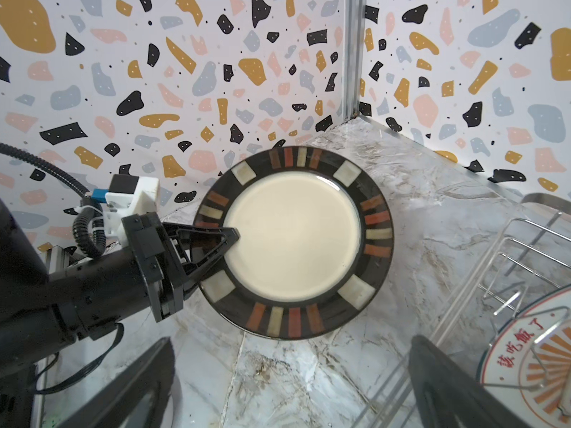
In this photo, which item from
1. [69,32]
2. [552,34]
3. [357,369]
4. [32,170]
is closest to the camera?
[357,369]

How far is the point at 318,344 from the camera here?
0.977ft

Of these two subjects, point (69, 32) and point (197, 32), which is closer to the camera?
point (69, 32)

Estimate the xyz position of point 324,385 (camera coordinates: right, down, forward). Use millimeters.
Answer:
(44, 181, 269)

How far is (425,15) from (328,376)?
558 millimetres

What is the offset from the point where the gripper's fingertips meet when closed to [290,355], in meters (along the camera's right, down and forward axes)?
(0.005, 0.112, 0.200)

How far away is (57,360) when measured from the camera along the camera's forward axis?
0.335m

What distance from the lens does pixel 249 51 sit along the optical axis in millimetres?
469

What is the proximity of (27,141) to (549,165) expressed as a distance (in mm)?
809

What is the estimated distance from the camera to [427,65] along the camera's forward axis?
0.448 metres

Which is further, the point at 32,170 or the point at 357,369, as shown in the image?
the point at 32,170

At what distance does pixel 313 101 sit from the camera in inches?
23.62

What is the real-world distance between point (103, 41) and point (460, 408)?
0.525 meters

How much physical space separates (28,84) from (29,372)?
1.202ft

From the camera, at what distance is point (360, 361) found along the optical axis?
0.278m

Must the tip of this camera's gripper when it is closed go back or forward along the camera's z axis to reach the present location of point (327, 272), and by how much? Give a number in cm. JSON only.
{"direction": "forward", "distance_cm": 15.8}

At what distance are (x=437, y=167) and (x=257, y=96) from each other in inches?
15.59

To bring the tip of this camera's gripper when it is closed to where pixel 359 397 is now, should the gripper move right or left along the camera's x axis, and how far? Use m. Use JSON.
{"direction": "right", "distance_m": 0.078}

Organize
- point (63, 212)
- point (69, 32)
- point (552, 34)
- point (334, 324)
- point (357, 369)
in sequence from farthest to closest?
1. point (63, 212)
2. point (69, 32)
3. point (552, 34)
4. point (357, 369)
5. point (334, 324)

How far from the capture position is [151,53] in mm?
398

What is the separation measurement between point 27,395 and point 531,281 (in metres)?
0.651

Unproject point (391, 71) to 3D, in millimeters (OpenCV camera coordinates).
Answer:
(233, -293, 517)

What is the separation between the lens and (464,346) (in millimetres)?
271

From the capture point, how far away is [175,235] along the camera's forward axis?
246 millimetres

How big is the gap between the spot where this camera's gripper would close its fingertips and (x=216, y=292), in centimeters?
17.0

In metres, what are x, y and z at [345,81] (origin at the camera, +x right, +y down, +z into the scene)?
(0.153, -0.316, 0.604)
